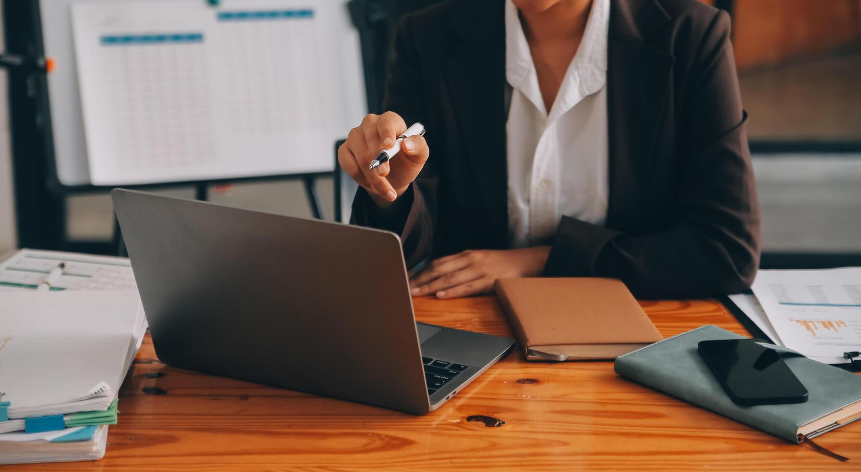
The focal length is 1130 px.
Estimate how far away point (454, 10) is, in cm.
166.6
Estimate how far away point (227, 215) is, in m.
1.039
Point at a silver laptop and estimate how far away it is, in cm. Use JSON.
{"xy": [290, 303], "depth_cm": 105.4}
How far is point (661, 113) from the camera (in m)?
1.528
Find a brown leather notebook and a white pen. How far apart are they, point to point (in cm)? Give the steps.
Brown leather notebook: pixel (573, 318), depth ≈ 122.1 cm
White pen: pixel (397, 145), depth ≈ 125.2 cm
Difference in the image plane ≈ 27.1 cm
Depth difference = 125.2 − 122.1 = 3.1 cm
Straight-line distance = √(difference in the image plane² + depth difference²) = √(27.1² + 3.1²) = 27.3 cm
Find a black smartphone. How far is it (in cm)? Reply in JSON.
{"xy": [751, 372], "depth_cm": 108.4}
